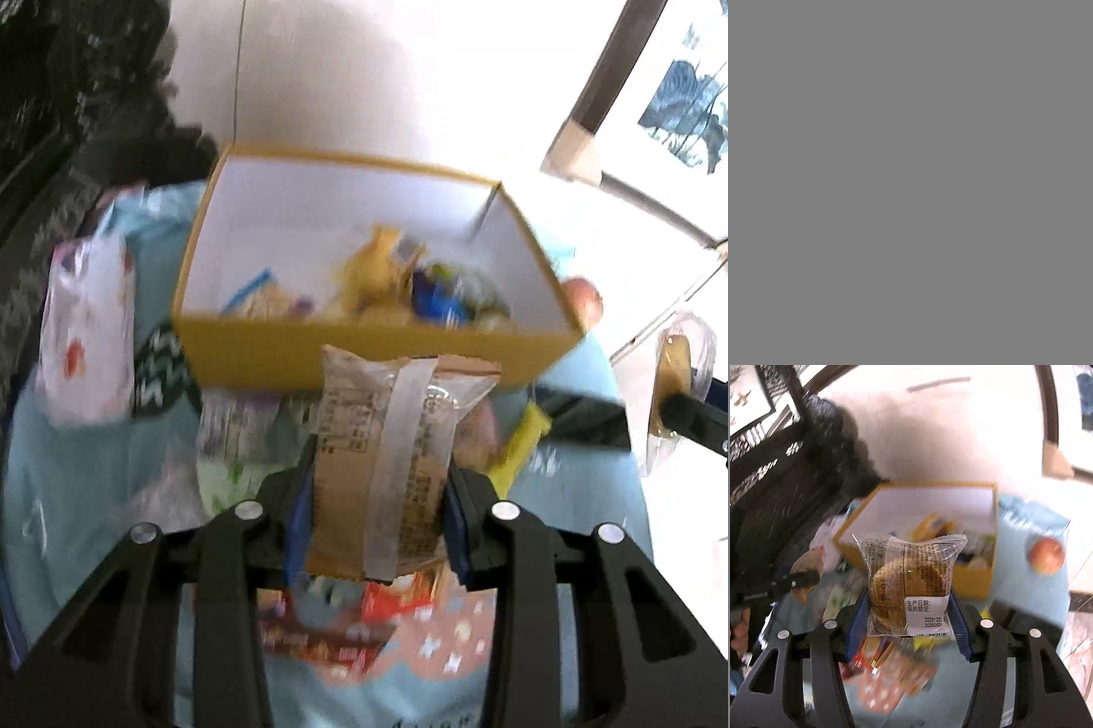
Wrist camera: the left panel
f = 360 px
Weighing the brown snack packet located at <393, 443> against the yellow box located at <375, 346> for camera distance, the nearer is the brown snack packet.
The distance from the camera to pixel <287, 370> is 10.6 inches.
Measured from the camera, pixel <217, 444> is 10.6 inches away.
